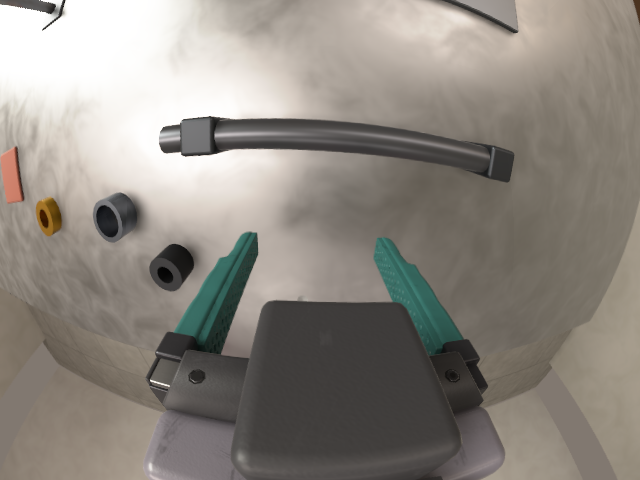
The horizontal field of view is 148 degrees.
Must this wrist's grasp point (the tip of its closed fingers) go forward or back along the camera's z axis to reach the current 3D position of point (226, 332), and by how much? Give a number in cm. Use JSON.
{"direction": "back", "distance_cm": 7.2}

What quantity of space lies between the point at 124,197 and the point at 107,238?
4.6cm

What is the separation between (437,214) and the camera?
21.5 centimetres

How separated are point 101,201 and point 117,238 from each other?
0.041 meters

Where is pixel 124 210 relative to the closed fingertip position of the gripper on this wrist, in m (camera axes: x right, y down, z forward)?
(-0.187, -0.033, 0.017)

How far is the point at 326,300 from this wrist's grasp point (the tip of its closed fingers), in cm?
10.3

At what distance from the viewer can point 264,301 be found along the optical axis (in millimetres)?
251

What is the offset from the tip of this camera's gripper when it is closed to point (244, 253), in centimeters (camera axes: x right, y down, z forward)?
(-4.0, 0.4, -3.4)

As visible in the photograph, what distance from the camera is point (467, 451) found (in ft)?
0.106

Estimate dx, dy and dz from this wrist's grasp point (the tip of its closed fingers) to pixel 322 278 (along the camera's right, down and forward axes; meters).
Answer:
(0.004, 0.034, 0.072)

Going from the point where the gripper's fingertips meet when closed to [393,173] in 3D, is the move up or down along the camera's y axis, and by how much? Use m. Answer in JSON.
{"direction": "up", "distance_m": 0.061}

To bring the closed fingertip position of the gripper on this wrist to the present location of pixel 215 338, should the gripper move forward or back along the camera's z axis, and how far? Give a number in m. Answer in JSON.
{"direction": "back", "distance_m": 0.087}

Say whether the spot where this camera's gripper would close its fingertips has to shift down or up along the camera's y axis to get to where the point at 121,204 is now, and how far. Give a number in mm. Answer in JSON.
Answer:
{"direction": "up", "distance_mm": 38}

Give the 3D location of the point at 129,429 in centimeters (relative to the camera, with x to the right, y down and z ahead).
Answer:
(-228.6, 227.4, 169.1)

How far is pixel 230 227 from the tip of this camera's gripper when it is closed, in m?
0.094

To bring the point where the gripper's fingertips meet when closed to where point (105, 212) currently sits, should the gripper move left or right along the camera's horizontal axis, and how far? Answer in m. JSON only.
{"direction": "left", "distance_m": 0.226}

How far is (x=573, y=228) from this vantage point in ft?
0.742

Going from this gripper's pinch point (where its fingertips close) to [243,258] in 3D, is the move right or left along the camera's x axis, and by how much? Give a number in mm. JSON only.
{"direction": "left", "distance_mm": 39}

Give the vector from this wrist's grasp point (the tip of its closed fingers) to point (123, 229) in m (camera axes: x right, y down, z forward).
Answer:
(-0.188, -0.014, 0.018)

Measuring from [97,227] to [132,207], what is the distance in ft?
0.157
